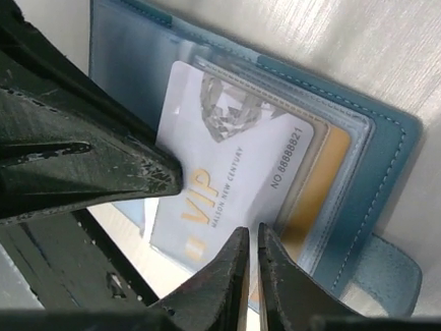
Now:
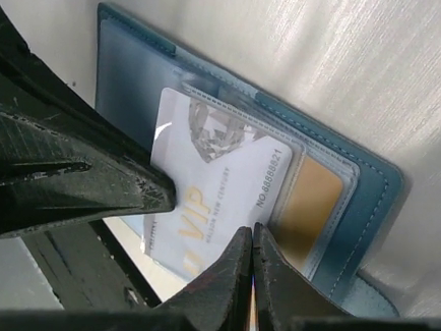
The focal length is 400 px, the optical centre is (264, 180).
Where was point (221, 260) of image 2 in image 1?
on the gripper
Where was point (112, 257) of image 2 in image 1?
[93, 242]
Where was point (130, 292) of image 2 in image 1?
[113, 277]
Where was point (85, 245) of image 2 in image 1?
[67, 234]
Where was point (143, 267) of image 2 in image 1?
[132, 251]
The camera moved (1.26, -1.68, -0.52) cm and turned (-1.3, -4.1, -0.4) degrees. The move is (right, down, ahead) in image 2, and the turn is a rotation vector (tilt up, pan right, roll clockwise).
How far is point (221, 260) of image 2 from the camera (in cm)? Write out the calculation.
In image 1: it moves with the camera, so can't triangulate
Estimated depth ≈ 10.8 cm
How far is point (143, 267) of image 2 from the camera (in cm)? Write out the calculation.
In image 1: (132, 251)
Lens distortion: small
With the camera's turn undone = (132, 251) rotated by (1.3, 4.1, 0.4) degrees = (163, 240)
Parallax in y = 240 - 267 = -27 px
Pixels from centre = 240 - 180 = 60 px
Depth = (focal length * move down - pixels from centre * move ahead) / parallax = (400 * (-1.68) - 60 * (-0.52)) / (-27) = (-672 - (-31.2)) / (-27) = -640.8 / (-27) = 23.7 cm
